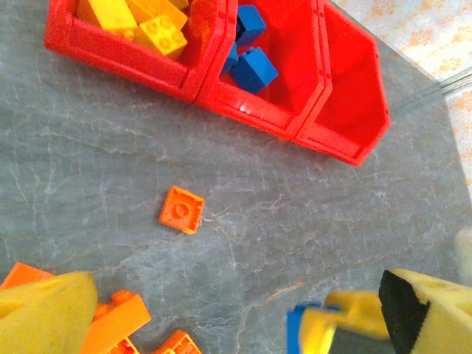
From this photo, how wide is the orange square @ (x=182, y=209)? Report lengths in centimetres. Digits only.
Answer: 3.3
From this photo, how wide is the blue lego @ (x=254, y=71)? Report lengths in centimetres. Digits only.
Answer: 4.4
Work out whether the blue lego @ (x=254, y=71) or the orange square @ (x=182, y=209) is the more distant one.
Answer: blue lego
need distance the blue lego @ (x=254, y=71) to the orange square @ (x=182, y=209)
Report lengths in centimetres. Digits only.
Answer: 17.0
